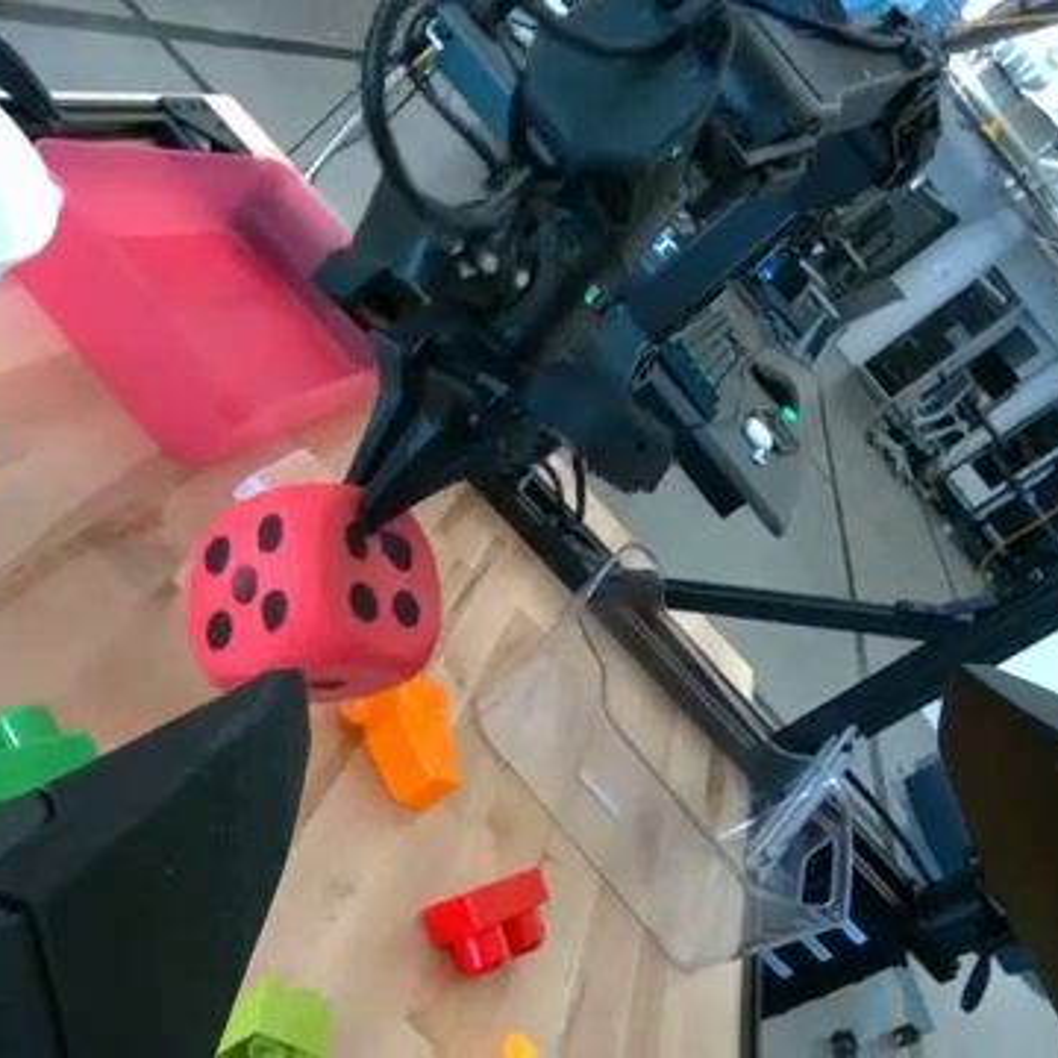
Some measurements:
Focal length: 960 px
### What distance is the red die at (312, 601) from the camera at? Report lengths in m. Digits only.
0.370

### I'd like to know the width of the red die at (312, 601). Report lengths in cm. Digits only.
10.5

